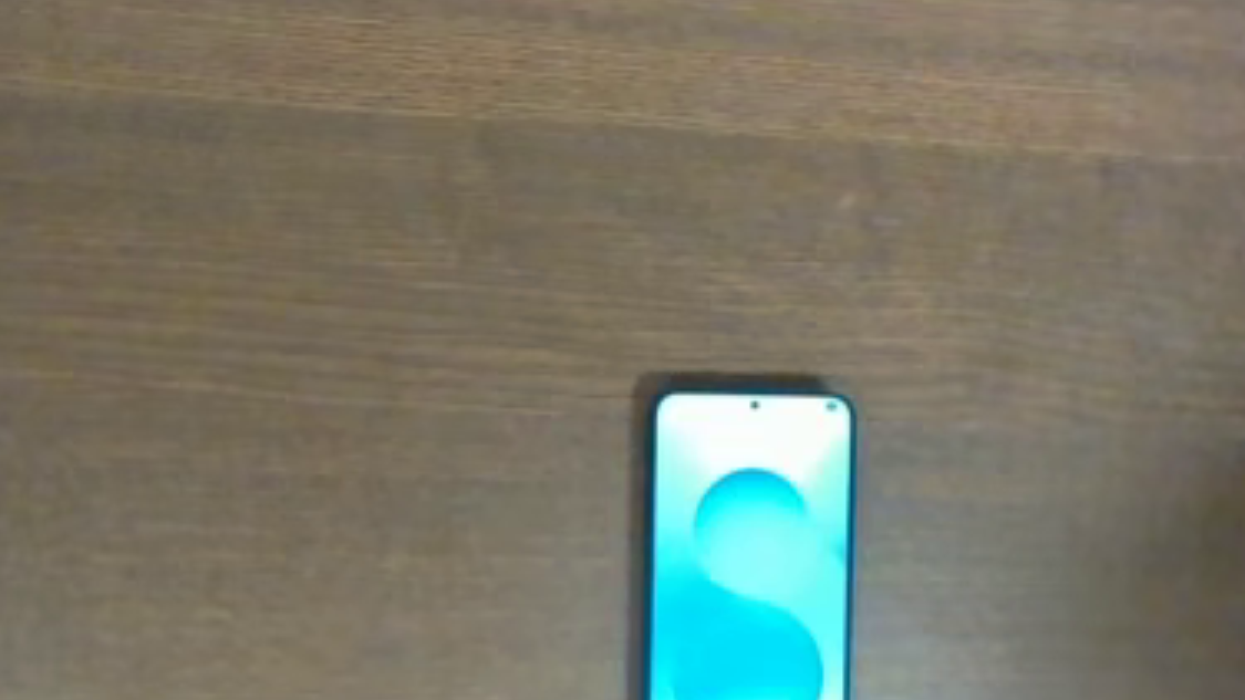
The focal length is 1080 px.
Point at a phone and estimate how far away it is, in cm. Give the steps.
Position in the image: (751, 449)
Edges: (644, 606), (850, 610)
Span in pixels = sqrt((850 - 644)^2 + (610 - 606)^2) = 206 px
Actual span: about 7.6 cm
Distance = focal length * actual span / span in pixels = 1080 * 7.6 / 206 = 39.8 cm
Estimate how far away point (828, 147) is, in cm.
40.4
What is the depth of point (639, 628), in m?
0.394
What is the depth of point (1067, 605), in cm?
41.3
